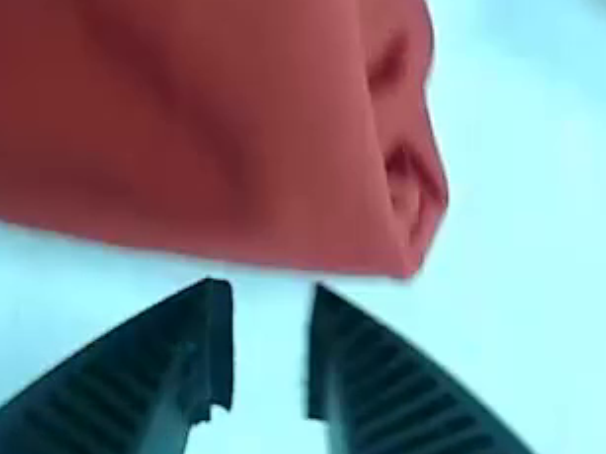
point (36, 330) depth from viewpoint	180 millimeters
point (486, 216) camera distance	185 millimeters
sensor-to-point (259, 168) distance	147 millimeters
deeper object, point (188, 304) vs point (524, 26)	Point (524, 26)
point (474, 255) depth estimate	186 millimeters
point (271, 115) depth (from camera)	144 millimeters
